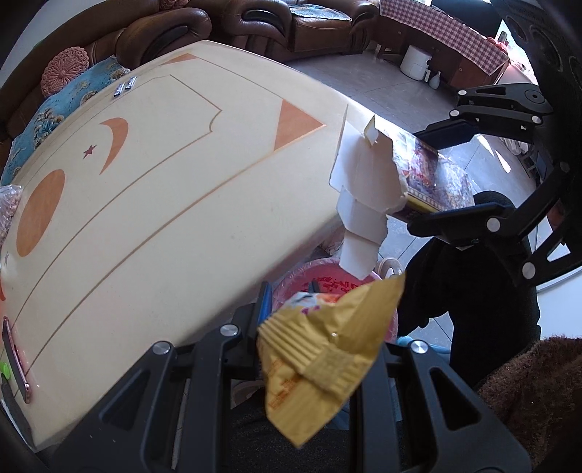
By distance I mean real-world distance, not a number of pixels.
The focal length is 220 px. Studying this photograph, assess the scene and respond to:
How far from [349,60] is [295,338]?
2.08 meters

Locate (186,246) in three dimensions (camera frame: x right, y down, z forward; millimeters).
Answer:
(-111, 13, 219)

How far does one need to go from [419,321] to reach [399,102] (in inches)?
53.82

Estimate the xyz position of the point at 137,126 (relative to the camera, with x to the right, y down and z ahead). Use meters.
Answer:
(-0.279, -0.195, 0.302)

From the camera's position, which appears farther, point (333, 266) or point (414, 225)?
point (333, 266)

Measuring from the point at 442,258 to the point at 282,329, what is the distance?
422 millimetres

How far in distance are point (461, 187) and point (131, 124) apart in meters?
0.49

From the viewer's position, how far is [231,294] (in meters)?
0.20

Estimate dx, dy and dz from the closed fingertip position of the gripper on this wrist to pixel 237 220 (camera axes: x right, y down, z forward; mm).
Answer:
(-57, -49, 105)

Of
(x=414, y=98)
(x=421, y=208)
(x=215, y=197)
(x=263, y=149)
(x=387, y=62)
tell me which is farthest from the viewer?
(x=387, y=62)

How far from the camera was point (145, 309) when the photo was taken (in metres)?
0.19

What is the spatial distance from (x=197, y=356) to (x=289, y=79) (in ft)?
1.55

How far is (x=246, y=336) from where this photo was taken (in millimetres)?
78

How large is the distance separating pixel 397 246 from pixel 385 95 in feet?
3.61

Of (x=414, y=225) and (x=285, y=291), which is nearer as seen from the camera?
(x=414, y=225)

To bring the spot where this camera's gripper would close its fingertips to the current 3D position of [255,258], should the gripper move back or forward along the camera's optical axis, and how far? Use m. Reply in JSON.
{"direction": "forward", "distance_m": 0.089}

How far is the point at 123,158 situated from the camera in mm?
268

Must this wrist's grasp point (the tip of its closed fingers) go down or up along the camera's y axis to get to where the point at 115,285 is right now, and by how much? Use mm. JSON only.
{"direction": "down", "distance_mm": 24}

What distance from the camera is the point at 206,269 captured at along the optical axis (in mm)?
211

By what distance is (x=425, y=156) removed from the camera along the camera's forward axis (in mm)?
113

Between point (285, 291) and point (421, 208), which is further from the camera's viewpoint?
point (285, 291)

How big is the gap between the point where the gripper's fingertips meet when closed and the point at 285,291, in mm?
293

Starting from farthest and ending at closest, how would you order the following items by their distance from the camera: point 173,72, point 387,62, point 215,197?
point 387,62, point 173,72, point 215,197

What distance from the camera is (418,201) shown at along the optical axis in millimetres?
98

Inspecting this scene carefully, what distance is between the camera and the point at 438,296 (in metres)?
0.37

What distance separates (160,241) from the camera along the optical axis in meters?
0.22

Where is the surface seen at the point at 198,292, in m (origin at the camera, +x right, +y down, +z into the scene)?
(-0.091, 0.058, 0.201)
